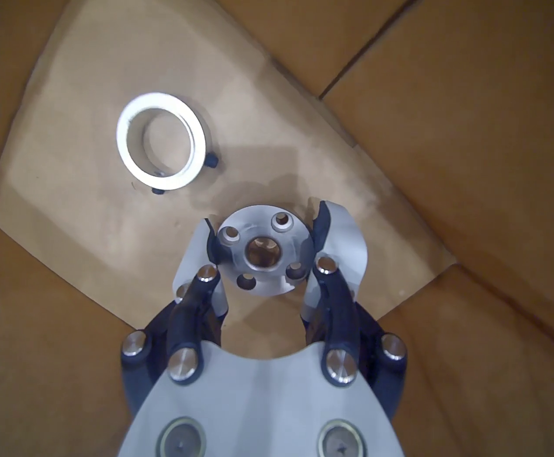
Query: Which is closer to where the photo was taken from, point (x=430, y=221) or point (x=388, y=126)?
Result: point (x=388, y=126)
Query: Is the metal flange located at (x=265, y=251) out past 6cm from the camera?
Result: yes
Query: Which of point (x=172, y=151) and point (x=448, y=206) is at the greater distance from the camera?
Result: point (x=172, y=151)
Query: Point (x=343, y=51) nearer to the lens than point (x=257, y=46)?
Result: yes
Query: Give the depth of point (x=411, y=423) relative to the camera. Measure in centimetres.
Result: ~10.1cm
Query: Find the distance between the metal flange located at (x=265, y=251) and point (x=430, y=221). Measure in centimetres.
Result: ~10.6cm
